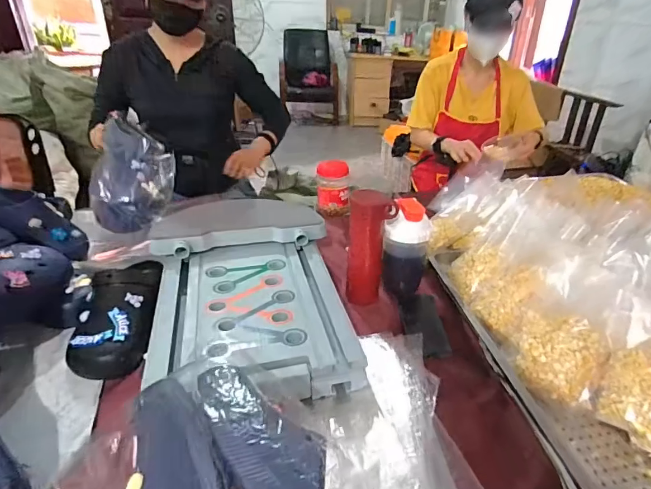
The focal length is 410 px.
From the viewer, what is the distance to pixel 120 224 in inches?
39.62

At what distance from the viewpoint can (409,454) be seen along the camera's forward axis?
0.512 meters

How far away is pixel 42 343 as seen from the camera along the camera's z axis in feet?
2.476

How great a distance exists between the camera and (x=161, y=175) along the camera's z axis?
102.3 centimetres

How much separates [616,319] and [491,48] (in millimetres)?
1043

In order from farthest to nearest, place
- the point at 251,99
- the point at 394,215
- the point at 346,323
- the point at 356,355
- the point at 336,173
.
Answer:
the point at 251,99
the point at 336,173
the point at 394,215
the point at 346,323
the point at 356,355

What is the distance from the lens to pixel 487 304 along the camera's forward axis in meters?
0.721

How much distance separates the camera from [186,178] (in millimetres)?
1496

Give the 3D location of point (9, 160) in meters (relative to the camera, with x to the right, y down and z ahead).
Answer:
(-1.337, -0.359, 1.918)

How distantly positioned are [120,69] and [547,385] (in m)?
1.423

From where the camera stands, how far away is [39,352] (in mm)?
733

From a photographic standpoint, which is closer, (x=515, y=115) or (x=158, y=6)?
(x=158, y=6)

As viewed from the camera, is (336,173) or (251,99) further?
(251,99)

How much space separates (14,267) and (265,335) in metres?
0.423

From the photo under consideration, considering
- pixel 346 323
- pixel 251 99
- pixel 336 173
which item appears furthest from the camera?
pixel 251 99

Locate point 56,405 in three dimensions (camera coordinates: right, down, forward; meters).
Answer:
(-0.378, 0.228, 0.630)

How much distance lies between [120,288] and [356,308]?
414mm

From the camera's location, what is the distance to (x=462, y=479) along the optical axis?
19.19 inches

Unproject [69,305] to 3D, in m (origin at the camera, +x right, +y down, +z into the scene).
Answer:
(-0.448, 0.107, 0.782)

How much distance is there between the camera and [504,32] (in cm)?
124.7

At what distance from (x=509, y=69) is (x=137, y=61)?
1.264 metres

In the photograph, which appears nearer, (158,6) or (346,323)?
(346,323)

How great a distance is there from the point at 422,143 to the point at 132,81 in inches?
39.78
